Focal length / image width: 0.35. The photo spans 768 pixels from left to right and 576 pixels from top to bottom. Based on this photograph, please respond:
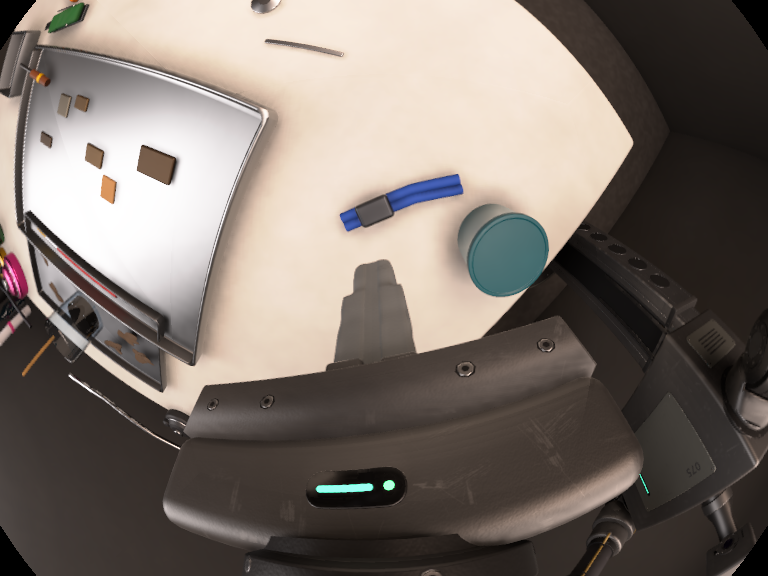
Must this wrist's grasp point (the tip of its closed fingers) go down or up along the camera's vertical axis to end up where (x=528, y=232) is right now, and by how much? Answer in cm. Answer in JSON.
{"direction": "up", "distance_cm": 6.9}

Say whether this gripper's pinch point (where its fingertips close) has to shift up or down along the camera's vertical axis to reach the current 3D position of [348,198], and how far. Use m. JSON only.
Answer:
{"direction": "up", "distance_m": 0.125}

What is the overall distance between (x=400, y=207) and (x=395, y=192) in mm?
23

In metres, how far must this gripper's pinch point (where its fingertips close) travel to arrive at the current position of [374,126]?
0.278

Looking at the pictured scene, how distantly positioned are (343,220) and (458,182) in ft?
0.570

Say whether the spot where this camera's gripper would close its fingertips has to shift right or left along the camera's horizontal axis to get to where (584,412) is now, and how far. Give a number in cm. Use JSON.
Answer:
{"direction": "right", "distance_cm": 4.3}

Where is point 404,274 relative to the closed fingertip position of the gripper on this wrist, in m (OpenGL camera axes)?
(0.038, 0.016, -0.299)

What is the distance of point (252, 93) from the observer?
28.6 cm

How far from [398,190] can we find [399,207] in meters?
0.024

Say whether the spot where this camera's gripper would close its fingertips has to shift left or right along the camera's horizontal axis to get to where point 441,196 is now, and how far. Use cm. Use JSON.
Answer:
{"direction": "right", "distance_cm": 8.7}

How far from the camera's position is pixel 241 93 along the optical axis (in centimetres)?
28.4

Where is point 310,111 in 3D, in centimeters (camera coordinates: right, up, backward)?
(-10.1, 24.3, -31.1)

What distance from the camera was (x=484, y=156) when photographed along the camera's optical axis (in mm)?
351

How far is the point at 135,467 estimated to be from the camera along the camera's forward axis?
754 millimetres

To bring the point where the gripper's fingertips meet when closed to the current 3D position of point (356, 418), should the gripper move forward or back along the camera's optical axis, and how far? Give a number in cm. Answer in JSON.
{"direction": "back", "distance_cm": 9.9}

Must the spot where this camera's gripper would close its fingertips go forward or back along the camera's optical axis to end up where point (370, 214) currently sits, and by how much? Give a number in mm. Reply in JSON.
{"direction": "forward", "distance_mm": 214}

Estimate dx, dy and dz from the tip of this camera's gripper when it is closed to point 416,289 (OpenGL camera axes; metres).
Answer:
(0.060, -0.009, -0.315)

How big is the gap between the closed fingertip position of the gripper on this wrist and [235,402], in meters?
0.104

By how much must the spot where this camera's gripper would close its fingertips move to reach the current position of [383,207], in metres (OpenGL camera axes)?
(0.004, 0.104, -0.210)

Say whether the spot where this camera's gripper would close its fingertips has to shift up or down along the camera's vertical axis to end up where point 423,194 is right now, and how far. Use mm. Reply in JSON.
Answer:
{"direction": "up", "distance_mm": 126}
